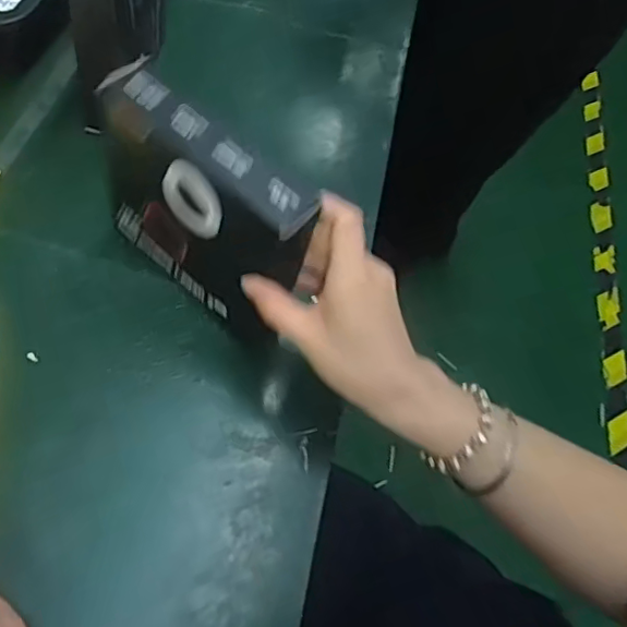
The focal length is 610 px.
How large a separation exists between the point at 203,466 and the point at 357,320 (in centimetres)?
15.1

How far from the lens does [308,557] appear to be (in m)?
0.40

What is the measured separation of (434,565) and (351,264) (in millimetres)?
355

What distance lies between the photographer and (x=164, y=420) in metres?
0.42

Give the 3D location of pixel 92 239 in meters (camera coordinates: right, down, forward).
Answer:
(-0.178, -0.059, 0.464)

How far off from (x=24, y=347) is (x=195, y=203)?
17.5 cm

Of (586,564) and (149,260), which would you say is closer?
(586,564)

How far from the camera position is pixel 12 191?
1.551 ft

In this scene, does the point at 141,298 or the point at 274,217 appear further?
the point at 141,298

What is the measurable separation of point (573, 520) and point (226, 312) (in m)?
0.24

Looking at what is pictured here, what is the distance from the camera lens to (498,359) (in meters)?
1.42

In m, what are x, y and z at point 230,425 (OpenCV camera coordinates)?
(-0.059, 0.074, 0.425)

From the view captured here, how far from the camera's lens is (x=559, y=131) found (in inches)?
63.98

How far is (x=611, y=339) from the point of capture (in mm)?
1496

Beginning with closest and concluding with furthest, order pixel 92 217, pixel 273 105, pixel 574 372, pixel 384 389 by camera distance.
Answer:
1. pixel 384 389
2. pixel 92 217
3. pixel 273 105
4. pixel 574 372

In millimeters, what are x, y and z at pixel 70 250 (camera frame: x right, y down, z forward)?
(-193, -50, 458)

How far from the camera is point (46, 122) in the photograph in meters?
0.52

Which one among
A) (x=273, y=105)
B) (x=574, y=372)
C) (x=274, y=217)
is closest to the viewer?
(x=274, y=217)

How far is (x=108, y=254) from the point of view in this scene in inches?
18.11

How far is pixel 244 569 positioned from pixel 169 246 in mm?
221

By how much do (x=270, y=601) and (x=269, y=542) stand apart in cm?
3.1

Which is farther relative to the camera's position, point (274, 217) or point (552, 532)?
point (552, 532)

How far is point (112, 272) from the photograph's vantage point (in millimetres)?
456
